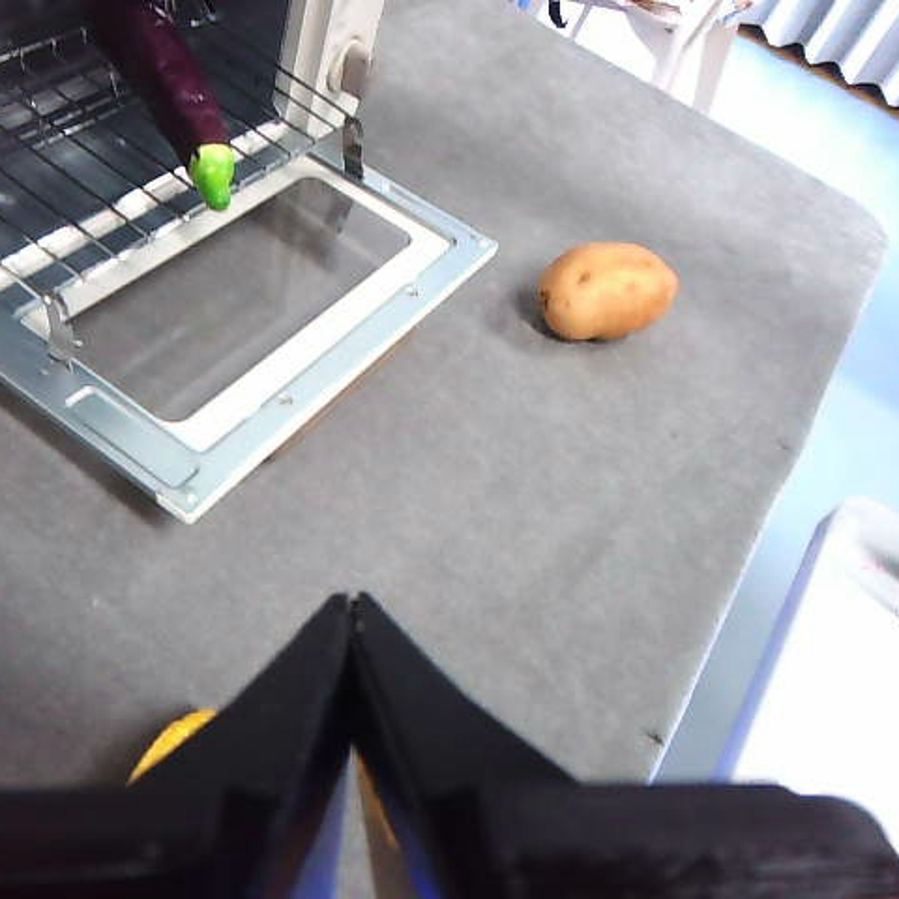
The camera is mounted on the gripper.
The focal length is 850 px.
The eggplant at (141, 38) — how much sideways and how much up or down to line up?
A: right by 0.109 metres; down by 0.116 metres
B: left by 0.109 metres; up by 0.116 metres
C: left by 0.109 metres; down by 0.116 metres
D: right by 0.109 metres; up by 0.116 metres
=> B: left by 0.109 metres; up by 0.116 metres
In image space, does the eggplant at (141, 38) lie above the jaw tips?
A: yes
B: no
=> A: yes
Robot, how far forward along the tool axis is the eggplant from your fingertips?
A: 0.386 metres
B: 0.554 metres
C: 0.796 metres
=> A: 0.386 metres
